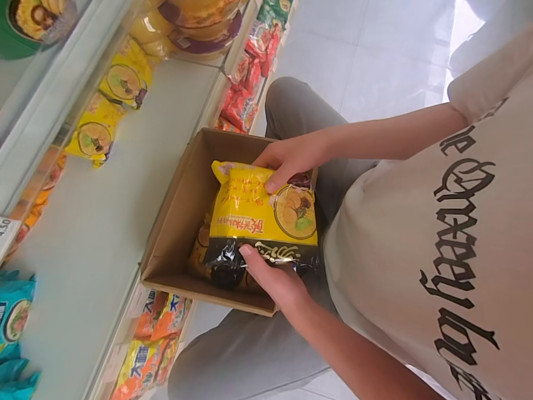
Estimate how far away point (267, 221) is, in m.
0.312
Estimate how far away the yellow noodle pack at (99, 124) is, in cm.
55.0
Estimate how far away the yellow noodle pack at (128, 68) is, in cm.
58.2
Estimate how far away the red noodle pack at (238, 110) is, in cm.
95.4
